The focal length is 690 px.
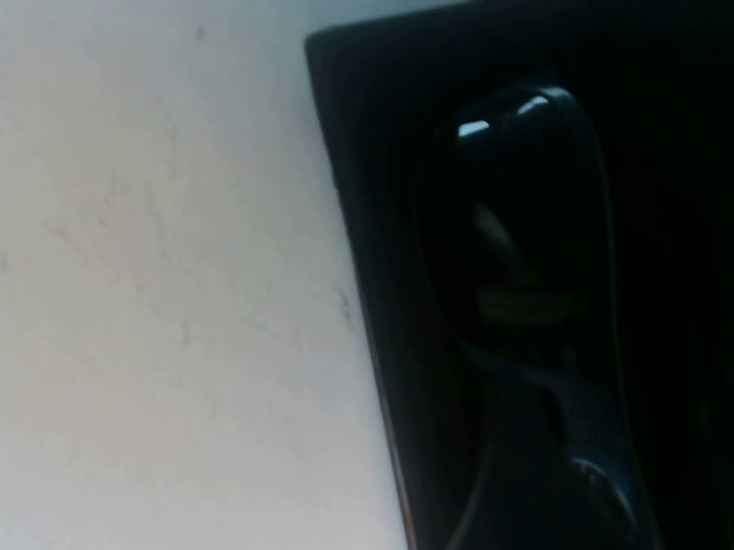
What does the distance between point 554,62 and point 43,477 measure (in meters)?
0.162

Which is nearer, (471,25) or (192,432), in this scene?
(471,25)

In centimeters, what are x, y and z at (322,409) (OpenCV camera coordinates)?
(-1.1, 3.0, 17.5)

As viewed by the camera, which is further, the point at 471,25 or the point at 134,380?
the point at 134,380

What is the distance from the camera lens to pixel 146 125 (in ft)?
0.566

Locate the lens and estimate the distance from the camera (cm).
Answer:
(523, 218), 16.1 cm

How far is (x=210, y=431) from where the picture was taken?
0.582 ft

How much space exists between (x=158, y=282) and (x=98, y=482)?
0.178 ft

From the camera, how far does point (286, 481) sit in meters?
0.177

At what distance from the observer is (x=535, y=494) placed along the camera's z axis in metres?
0.075

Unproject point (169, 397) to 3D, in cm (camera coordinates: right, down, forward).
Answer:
(-5.0, 2.7, 17.7)

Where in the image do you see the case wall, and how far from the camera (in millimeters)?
(384, 287), 162 millimeters

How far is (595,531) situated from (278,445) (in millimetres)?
119

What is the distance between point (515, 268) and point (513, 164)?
0.079 ft

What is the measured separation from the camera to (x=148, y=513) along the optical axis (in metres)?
0.179

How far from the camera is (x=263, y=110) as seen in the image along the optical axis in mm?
171

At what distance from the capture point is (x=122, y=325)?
0.177 metres

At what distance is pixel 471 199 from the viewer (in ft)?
0.531
